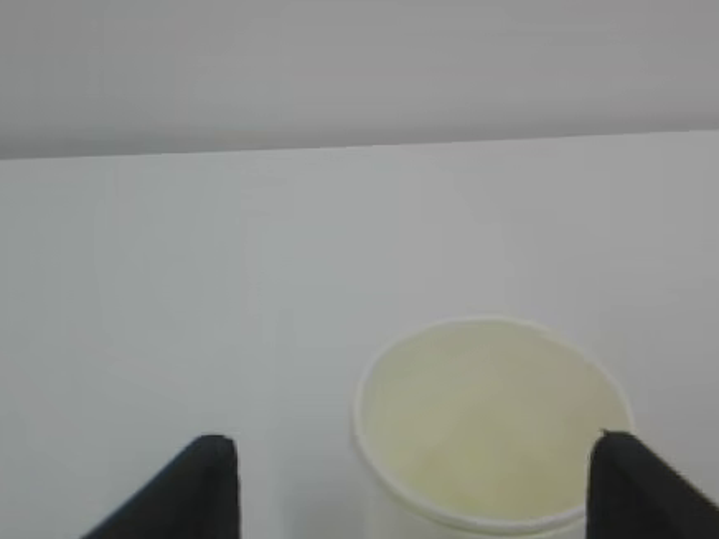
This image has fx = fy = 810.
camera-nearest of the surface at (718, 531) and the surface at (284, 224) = surface at (718, 531)
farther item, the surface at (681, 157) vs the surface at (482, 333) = surface at (681, 157)
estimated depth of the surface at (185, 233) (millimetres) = 403
